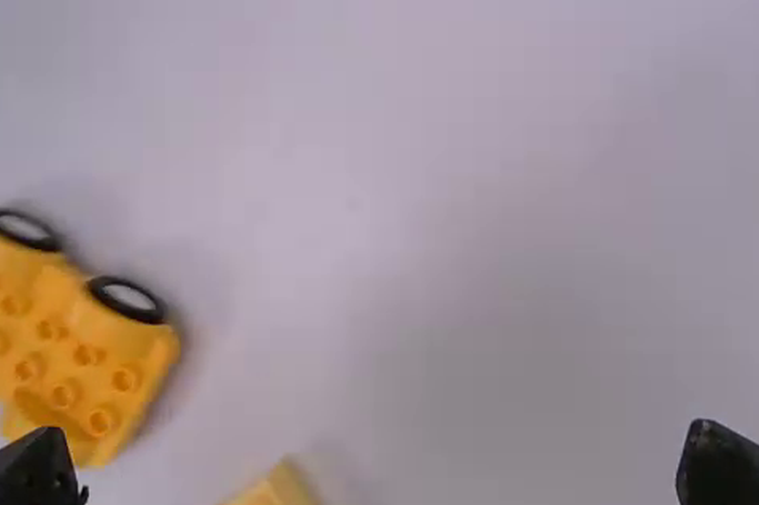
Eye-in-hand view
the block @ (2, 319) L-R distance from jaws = Left by 13 cm.
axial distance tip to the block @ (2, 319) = 10 cm.
